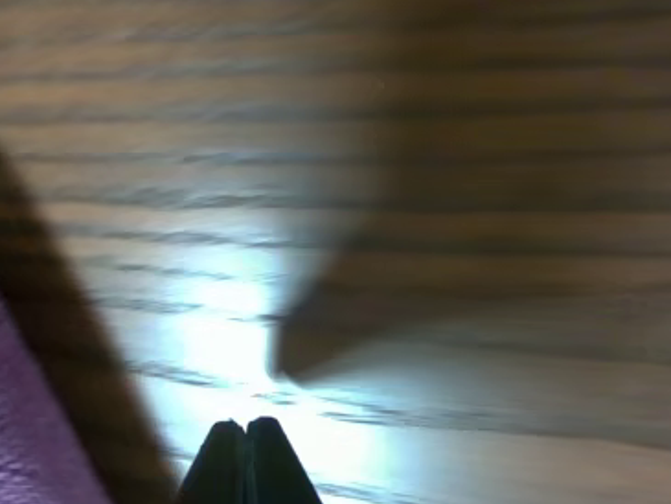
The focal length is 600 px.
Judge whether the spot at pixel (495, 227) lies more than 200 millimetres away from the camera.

no

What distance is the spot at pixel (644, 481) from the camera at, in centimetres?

10.3 centimetres

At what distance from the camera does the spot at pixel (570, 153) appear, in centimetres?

8.6 centimetres

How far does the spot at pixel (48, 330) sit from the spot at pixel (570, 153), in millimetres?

96 millimetres

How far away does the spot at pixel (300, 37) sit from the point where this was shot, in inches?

3.3 inches

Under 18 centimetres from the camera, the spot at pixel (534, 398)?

yes

